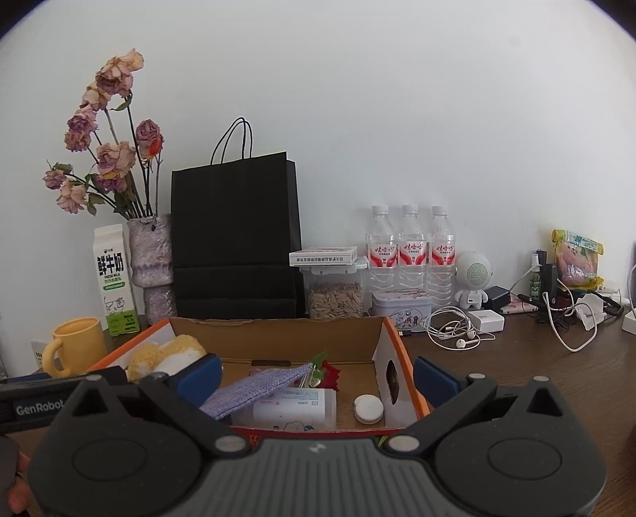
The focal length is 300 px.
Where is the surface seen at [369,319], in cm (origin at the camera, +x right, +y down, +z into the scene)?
(6.8, 4.3, 39.1)

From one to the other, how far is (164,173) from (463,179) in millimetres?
700

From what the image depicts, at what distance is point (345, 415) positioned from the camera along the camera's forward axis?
299 millimetres

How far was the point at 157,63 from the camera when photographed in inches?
21.53

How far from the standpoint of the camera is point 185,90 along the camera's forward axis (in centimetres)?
56.6

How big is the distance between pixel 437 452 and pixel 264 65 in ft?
2.48

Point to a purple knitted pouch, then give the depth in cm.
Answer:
[258, 386], 20.7 cm

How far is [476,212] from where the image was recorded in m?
0.58

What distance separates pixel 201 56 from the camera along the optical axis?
0.54m

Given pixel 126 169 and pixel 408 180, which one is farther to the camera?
pixel 408 180

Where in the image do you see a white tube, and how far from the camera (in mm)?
(294, 406), 213 mm

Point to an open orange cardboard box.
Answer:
(402, 358)

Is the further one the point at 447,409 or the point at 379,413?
the point at 379,413

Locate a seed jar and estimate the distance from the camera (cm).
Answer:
[336, 294], 52.5 cm

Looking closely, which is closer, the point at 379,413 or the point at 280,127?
the point at 379,413

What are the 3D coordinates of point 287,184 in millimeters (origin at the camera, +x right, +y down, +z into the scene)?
(-54, -178, 490)

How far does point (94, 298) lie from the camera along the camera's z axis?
712 mm

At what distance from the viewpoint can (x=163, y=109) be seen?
0.58 meters

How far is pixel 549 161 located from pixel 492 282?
367 millimetres

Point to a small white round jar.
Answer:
(369, 409)

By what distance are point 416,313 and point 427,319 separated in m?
0.02

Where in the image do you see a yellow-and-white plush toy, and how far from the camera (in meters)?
(167,354), 0.284 meters

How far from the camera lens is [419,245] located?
0.56 m
